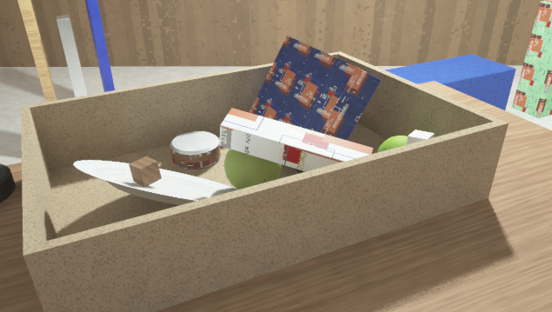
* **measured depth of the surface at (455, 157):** 0.611 m
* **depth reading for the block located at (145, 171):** 0.582 m
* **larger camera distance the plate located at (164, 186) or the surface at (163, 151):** the surface at (163, 151)
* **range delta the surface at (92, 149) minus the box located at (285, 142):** 0.186 m
